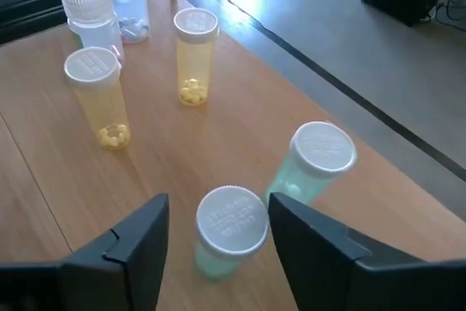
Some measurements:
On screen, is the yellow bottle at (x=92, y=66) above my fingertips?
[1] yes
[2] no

1

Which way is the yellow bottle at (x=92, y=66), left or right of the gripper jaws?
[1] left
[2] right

1

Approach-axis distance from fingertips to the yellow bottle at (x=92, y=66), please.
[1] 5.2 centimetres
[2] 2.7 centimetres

1

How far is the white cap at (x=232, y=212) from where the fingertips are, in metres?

0.011 metres.

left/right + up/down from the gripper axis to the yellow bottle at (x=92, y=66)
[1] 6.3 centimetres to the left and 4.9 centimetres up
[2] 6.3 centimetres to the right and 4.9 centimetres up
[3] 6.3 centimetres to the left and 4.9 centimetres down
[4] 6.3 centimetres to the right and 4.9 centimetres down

1

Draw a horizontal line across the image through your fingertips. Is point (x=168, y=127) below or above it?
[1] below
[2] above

2

